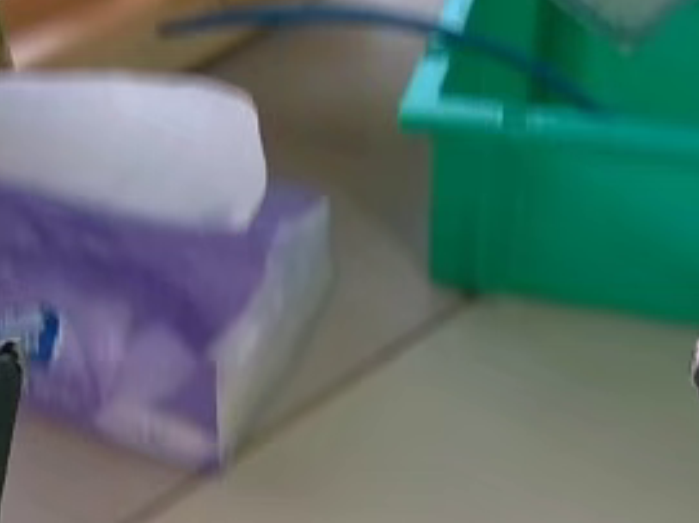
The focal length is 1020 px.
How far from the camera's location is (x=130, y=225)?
0.28 meters

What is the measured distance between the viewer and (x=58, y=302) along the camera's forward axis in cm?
27.4

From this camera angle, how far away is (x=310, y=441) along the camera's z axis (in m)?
0.25

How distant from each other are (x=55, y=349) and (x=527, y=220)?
13.5 centimetres

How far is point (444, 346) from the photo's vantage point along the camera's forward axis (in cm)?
27.5

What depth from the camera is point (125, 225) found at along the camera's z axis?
0.28 meters

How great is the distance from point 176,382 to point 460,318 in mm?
80

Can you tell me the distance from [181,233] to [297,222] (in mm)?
33

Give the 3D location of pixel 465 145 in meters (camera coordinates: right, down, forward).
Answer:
(0.031, -0.031, 0.278)

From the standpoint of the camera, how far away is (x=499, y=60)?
32.8cm

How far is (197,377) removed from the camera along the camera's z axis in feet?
0.84

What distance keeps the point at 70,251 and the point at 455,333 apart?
4.31 inches

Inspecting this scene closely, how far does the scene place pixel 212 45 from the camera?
16.16 inches

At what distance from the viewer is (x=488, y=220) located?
292mm

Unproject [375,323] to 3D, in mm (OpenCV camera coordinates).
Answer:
(7, 18, 293)

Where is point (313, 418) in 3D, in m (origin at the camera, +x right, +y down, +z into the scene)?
(-0.009, 0.040, 0.256)

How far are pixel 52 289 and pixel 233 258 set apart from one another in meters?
0.05

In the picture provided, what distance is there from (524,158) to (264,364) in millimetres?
89
